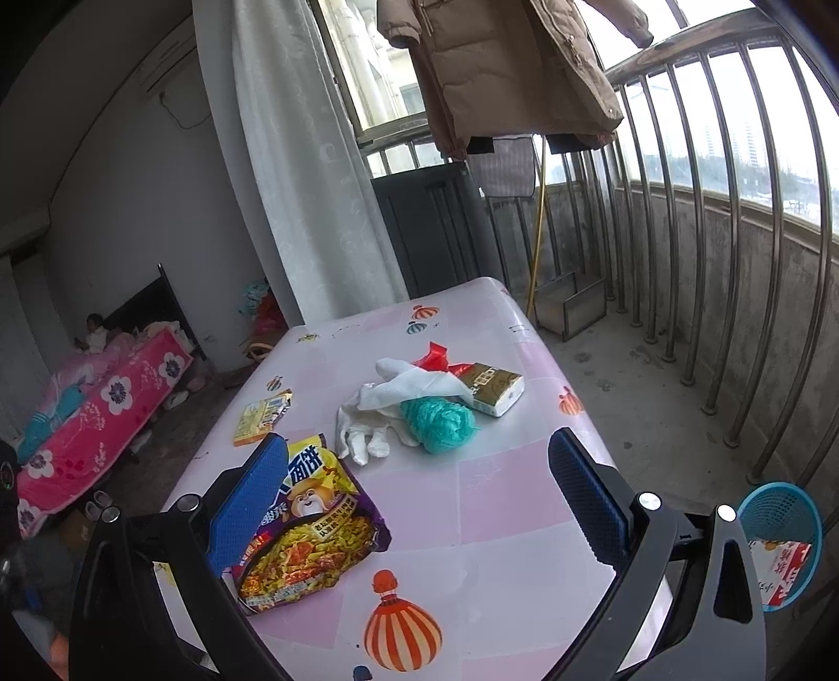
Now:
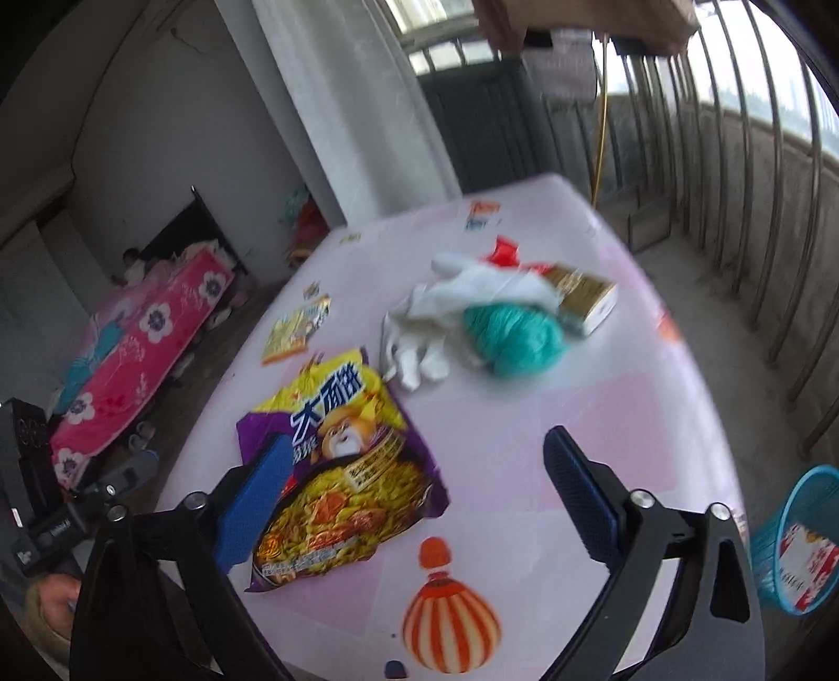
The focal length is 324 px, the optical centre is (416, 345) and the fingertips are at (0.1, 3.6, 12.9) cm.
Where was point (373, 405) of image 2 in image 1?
[331, 477]
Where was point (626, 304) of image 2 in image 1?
[533, 389]
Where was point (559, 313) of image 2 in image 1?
[475, 401]
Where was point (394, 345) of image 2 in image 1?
[347, 432]
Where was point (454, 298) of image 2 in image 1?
[392, 395]
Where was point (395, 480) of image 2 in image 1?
[351, 531]
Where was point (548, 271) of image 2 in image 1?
[467, 370]
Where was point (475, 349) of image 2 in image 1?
[410, 433]
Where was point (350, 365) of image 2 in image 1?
[311, 447]
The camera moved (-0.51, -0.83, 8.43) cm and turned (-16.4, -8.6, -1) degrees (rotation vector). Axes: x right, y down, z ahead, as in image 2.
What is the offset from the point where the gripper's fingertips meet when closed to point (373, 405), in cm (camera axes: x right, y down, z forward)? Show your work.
Match in image 1: (331, 477)
Lens distortion: too large to triangulate
Estimated depth ≈ 28.2 cm
Right of the camera = (x - centre x) * depth / focal length = (373 - 416) * 28.2 / 324 = -3.7 cm
Down from the camera = (y - centre y) * depth / focal length = (405 - 345) * 28.2 / 324 = 5.2 cm
Offset = (right, down, depth) - fingertips = (-3.7, 5.2, 28.2) - (0.1, 3.6, 12.9) = (-3.8, 1.6, 15.3) cm
Would closing now pinch that exact spot? no
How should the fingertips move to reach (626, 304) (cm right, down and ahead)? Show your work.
Match in image 1: (533, 389)
Lens distortion: too large to triangulate
Estimated depth ≈ 26.3 cm
Right of the camera ≈ 20.4 cm
Down from the camera ≈ -4.1 cm
Offset = (right, down, depth) - fingertips = (20.4, -4.1, 26.3) - (0.1, 3.6, 12.9) = (20.3, -7.7, 13.4) cm
Would closing now pinch that exact spot? no
